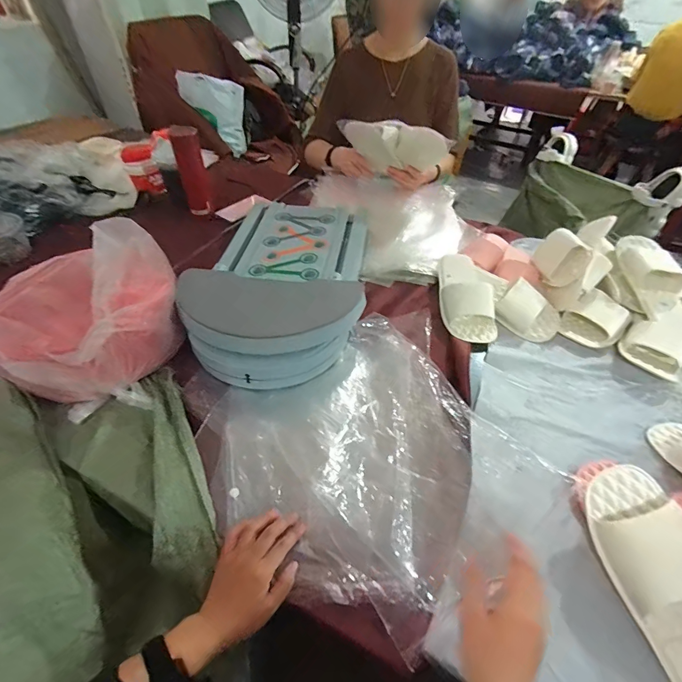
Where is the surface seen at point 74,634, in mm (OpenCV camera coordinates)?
(-314, 345, 441)

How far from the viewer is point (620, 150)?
1.852 metres

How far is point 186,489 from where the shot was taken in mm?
511

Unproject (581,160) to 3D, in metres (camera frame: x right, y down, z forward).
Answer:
(1.451, -1.087, 2.269)

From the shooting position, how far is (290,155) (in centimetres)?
191.0

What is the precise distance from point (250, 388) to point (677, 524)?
57.4cm

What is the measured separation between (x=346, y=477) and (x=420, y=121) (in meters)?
1.076

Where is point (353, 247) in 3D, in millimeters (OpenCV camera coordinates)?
(28, -202, 809)

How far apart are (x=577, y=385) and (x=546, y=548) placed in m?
0.289

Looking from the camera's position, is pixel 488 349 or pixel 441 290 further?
pixel 441 290

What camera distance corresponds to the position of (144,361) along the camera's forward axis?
584 millimetres

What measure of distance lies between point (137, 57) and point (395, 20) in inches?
51.76

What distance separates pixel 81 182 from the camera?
101.1 cm

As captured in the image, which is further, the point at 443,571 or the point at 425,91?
the point at 425,91

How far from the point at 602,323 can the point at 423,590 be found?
584mm

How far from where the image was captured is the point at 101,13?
1.665 metres

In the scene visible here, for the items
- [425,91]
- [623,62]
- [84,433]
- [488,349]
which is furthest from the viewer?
[623,62]

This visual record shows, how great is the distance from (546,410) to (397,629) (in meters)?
0.398

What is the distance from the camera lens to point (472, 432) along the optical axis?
0.555 meters

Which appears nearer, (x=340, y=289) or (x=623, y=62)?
(x=340, y=289)

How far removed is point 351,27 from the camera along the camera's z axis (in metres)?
2.139

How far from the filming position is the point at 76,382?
1.721ft

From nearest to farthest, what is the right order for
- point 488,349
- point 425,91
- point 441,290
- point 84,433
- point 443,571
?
point 443,571, point 84,433, point 488,349, point 441,290, point 425,91
